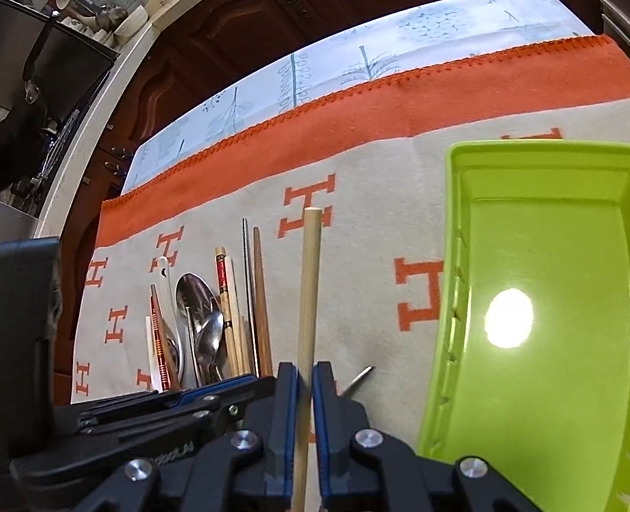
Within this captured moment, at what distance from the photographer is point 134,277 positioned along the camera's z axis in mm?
356

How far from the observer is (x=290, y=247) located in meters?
0.252

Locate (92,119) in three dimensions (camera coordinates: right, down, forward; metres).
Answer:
(-0.412, -0.267, 0.502)

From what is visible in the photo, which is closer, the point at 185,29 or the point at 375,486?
the point at 375,486

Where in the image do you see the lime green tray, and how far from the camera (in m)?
[552, 401], 0.129 m

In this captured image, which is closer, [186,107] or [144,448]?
[144,448]

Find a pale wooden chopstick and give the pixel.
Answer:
(310, 290)

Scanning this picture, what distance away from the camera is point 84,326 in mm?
389

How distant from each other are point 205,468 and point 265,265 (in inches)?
7.83

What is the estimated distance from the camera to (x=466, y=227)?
17.4 centimetres

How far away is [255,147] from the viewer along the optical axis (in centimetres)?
32.3

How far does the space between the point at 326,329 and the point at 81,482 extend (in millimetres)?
164

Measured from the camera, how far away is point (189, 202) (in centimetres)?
34.8

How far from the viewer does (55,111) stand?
2.183ft

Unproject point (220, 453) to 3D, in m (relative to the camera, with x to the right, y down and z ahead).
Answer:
(-0.023, 0.047, 0.070)

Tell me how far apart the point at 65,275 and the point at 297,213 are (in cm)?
43.7

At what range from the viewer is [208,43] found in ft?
2.405

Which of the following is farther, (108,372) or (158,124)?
(158,124)

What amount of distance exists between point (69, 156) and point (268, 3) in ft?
1.815
